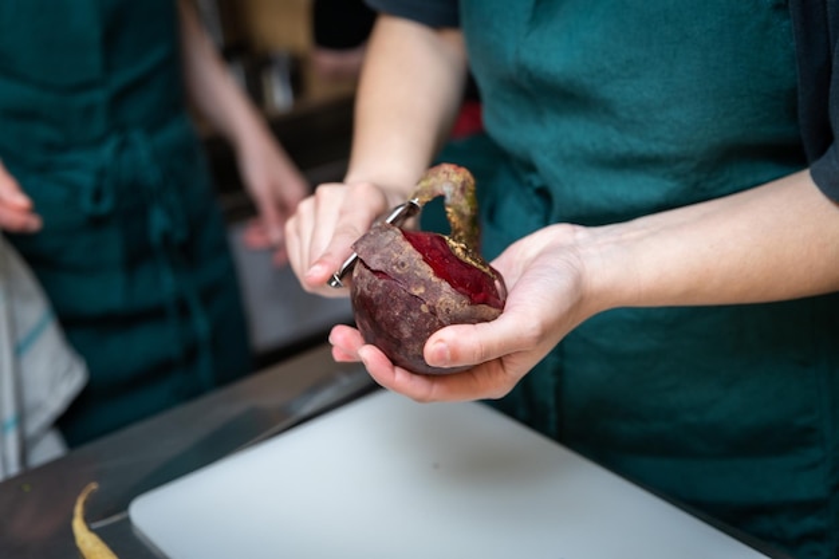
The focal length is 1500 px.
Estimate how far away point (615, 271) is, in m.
0.87
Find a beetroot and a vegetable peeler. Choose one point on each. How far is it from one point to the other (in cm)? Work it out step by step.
Beetroot: pixel (424, 276), depth ≈ 86.9 cm
Vegetable peeler: pixel (390, 219), depth ≈ 94.1 cm
Offset across the image ≈ 4.2 cm
Depth offset = 94.1 − 86.9 = 7.2 cm
Total distance = √(offset across the image² + depth offset²) = √(4.2² + 7.2²) = 8.3 cm
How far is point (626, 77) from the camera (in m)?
0.95
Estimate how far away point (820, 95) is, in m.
0.89
